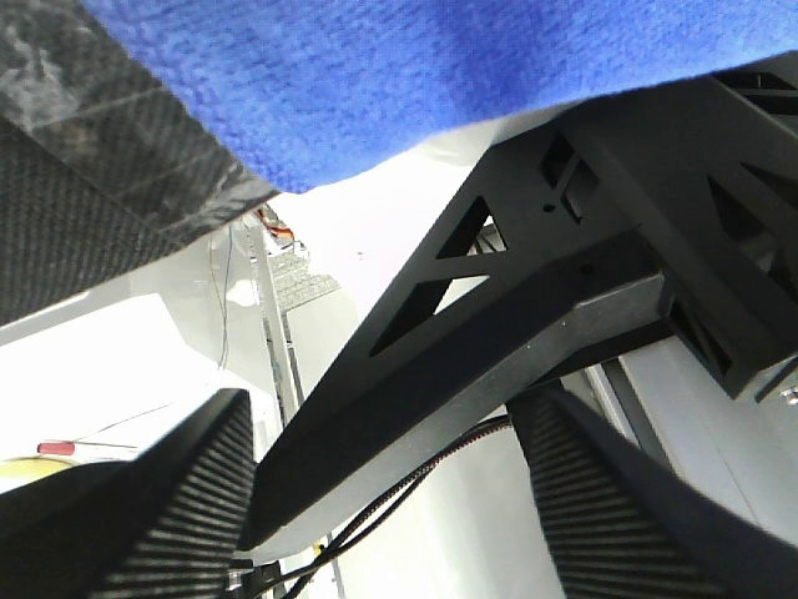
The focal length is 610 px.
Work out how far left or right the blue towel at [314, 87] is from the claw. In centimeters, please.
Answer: 1.2 centimeters to the left or so.
